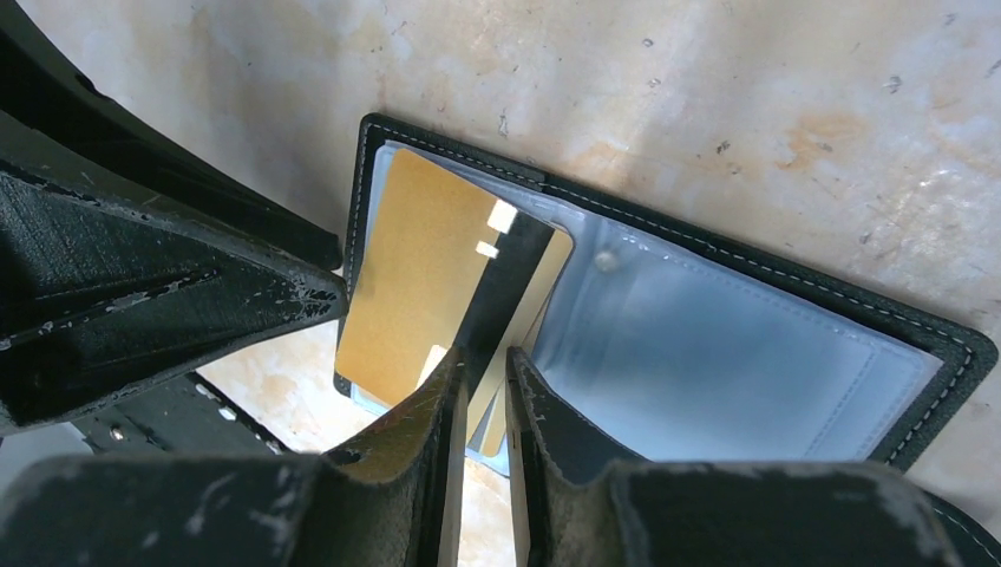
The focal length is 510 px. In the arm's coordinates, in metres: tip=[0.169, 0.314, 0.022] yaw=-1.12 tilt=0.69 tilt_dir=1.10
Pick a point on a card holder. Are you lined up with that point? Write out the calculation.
Card holder: pixel (724, 354)
Spot straight below the gripper: (491, 353)
Offset right in the picture ≈ 0.062 m
Offset up in the picture ≈ 0.013 m
Picture right, in the arm's axes = (cos(yaw), sin(yaw)) = (cos(-1.12), sin(-1.12)) = (0.436, -0.900)
Picture up, in the arm's axes = (-sin(yaw), cos(yaw)) = (0.900, 0.436)
Move = offset right × picture right + offset up × picture up = 0.062 × (0.436, -0.900) + 0.013 × (0.900, 0.436) = (0.039, -0.050) m
New position = tip + move = (0.169, 0.314) + (0.039, -0.050) = (0.208, 0.264) m
Length of the move = √(0.039² + (-0.050)²) = 0.063 m
Lined up (within 0.02 m)? 0.063 ≥ 0.02, so no
